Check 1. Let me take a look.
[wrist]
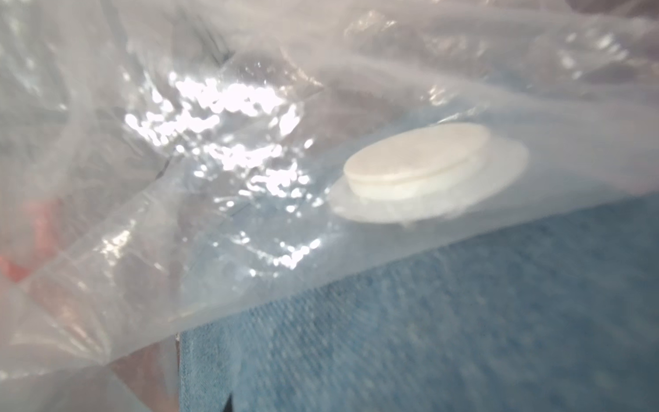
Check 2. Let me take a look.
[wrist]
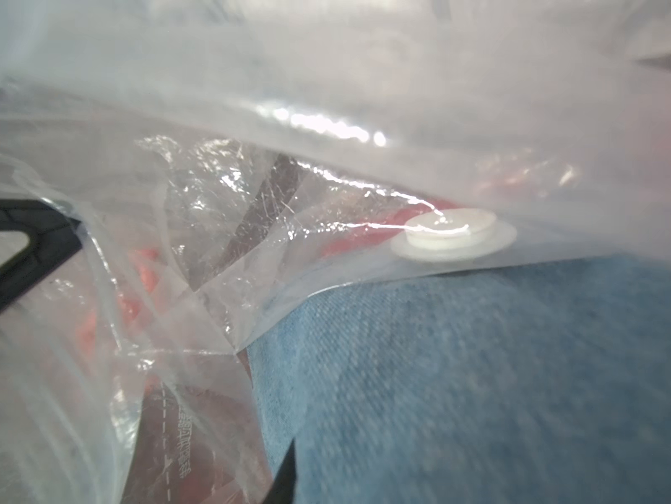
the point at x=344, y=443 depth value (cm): 7
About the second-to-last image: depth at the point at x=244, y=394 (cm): 7
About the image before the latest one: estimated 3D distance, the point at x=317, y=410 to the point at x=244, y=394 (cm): 2
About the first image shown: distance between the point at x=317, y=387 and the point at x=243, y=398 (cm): 2
